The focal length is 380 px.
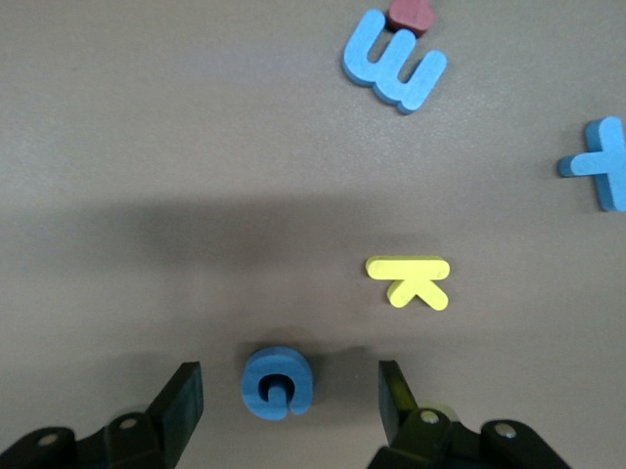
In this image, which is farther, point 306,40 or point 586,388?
point 586,388

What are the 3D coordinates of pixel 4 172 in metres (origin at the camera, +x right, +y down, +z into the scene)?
(-0.129, -0.026, 0.156)

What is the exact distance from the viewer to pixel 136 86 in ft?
0.49

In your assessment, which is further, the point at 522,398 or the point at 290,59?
the point at 522,398

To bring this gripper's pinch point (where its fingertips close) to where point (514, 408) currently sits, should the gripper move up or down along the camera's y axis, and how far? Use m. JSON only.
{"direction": "down", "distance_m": 0.020}

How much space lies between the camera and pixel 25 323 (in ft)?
0.55

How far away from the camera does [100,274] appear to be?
0.534 feet

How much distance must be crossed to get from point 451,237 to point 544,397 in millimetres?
88

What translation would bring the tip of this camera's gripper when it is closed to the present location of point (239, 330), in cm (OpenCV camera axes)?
(-2.3, -1.8, 0.3)

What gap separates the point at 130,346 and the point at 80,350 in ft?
0.07

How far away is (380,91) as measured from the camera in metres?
0.14

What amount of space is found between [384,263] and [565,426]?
11.8cm

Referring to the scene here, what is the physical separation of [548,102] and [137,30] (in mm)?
166

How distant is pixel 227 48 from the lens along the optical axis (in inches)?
5.82

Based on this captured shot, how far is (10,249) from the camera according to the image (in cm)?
16.1

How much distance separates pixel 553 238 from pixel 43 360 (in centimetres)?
23.1

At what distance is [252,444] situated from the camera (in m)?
0.18

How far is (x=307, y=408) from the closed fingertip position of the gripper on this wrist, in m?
0.02

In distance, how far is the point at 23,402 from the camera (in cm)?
17.3

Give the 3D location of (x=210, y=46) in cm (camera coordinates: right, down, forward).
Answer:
(-4.1, -7.5, 14.8)

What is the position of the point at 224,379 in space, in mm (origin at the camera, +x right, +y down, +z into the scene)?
(-41, 65, 171)

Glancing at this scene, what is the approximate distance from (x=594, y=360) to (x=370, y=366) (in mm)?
101

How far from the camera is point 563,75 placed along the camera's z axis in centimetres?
14.9

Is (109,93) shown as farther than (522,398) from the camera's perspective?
No

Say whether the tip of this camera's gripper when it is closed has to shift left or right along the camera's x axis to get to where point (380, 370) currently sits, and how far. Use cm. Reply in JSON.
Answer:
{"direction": "right", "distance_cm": 3.6}
